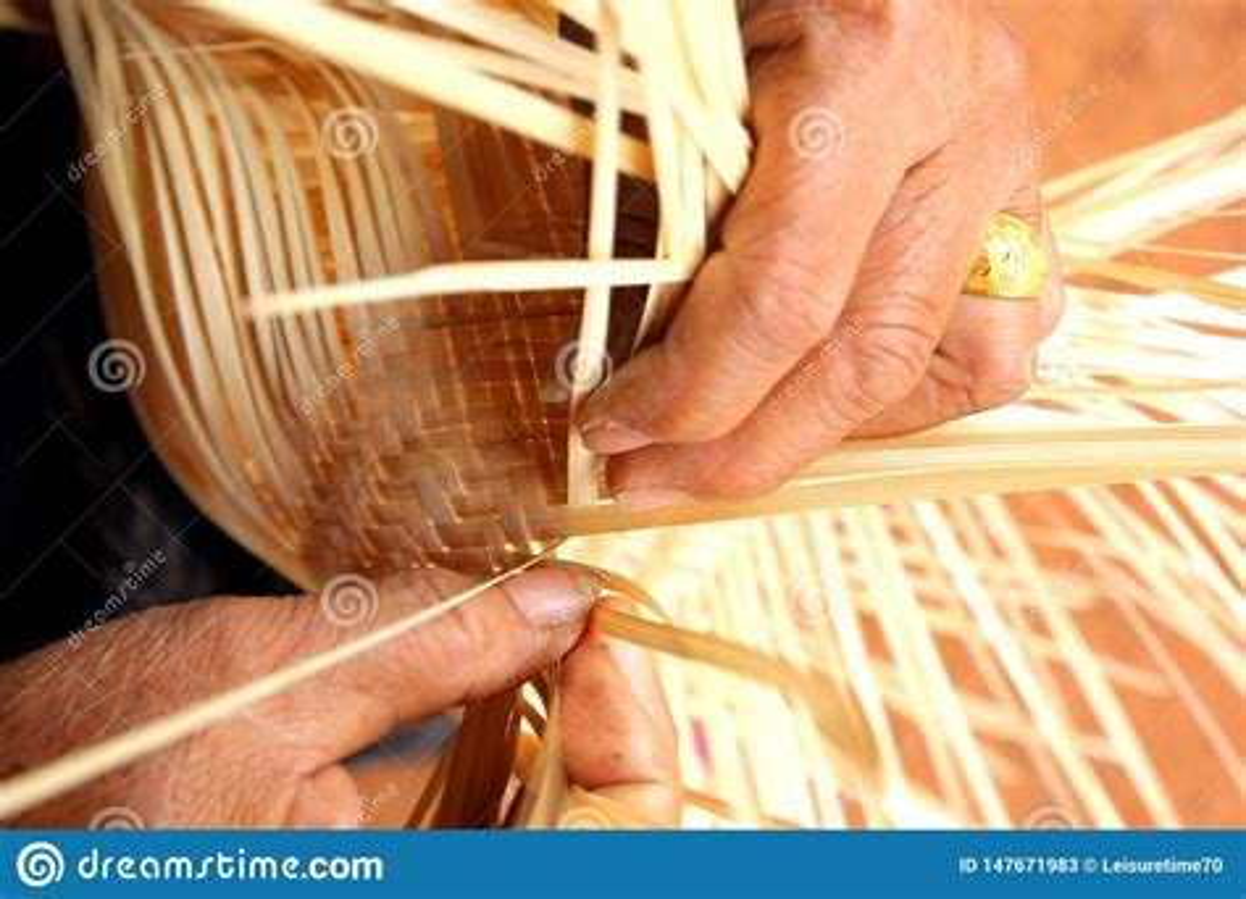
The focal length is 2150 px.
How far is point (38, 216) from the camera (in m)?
0.401
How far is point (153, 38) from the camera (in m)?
0.389
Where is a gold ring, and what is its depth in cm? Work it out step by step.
Position in the image: (1008, 261)
Edges: (997, 295), (1021, 219)
Span in the image = sqrt((1021 - 997)**2 + (295 - 219)**2) = 80 px
Actual span ~ 1.5 cm
Distance = focal length * actual span / span in the image = 2150 * 1.5 / 80 = 40.3 cm
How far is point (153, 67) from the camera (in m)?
0.386
